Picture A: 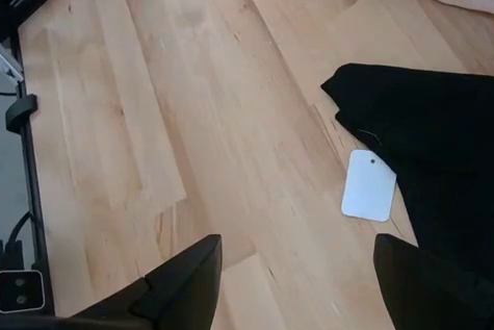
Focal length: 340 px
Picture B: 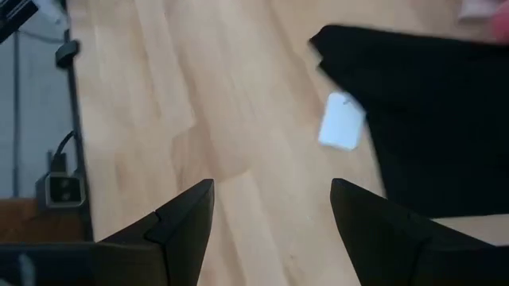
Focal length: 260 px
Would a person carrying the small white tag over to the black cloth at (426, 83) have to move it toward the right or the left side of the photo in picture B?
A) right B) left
A
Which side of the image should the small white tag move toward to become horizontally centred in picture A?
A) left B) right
A
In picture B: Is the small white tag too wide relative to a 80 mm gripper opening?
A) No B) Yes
A
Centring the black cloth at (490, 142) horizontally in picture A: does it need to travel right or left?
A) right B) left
B
